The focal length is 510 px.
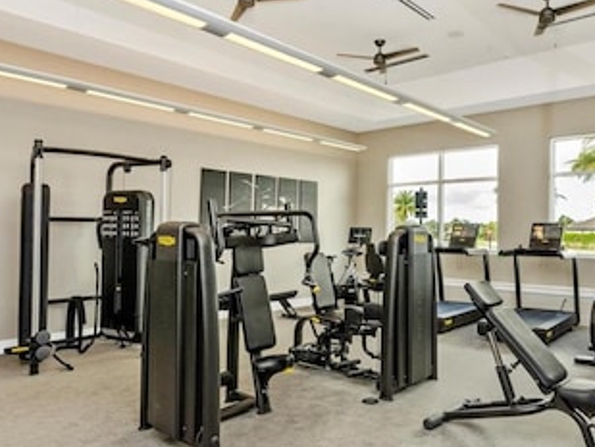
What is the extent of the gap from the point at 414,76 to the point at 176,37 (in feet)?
12.6

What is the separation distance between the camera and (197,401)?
3.33 m

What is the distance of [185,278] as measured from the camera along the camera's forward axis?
11.0 feet

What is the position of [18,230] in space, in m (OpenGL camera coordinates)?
(-3.27, -0.07, -6.41)

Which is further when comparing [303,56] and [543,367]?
[303,56]

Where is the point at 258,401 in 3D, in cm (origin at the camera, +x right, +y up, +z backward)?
(-28, -138, -405)

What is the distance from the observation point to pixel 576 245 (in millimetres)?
7761

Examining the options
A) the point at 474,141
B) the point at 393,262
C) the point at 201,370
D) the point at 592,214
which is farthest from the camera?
the point at 474,141

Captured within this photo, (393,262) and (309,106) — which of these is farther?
(309,106)

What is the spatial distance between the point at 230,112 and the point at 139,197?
299 centimetres

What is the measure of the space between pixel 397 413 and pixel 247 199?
5601 mm

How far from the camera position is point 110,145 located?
23.8 feet

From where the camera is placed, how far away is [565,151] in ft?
25.7

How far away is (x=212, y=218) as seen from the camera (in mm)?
3748

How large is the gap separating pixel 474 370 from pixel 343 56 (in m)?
4.57

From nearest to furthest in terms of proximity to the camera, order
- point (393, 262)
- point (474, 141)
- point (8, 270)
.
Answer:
point (393, 262) < point (8, 270) < point (474, 141)

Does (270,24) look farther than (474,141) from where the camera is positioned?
No

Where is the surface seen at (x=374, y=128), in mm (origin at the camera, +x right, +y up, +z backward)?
(1598, 1930, -10245)

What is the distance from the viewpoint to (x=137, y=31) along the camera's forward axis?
6.43m

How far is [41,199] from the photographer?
234 inches

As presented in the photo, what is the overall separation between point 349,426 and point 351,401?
1.84 ft

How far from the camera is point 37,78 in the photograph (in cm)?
555

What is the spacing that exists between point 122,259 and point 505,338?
449 cm
